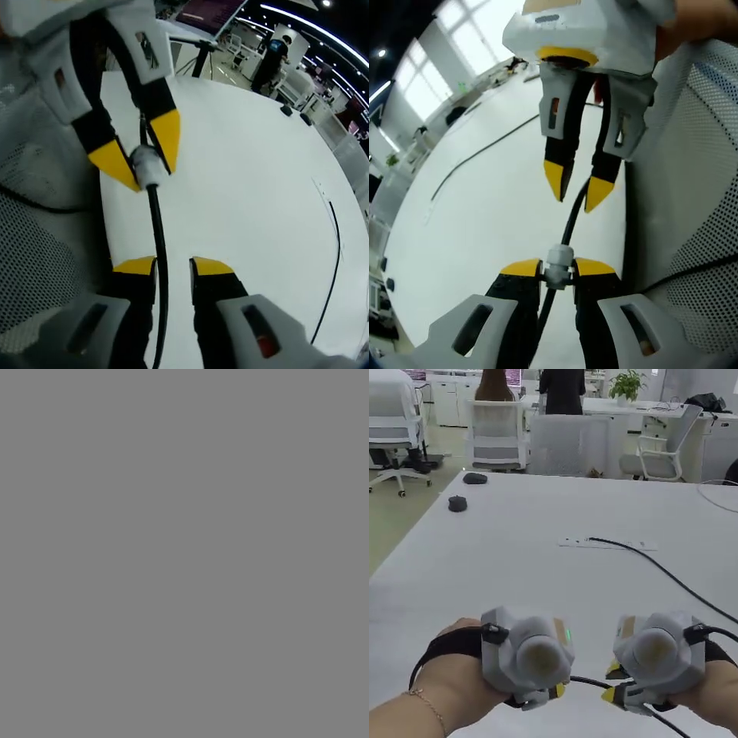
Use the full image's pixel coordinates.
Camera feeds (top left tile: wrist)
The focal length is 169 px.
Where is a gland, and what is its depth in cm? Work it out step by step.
Position in the image: (145, 165)
Endpoints: (134, 170), (161, 161)
Span in the image = sqrt((161 - 134)**2 + (170 - 161)**2) = 28 px
True span ~ 2.0 cm
Distance = focal length * true span / span in the image = 169 * 2.0 / 28 = 12.1 cm
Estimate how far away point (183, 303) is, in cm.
16.8
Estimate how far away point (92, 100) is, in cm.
8.1
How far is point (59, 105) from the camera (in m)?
0.072
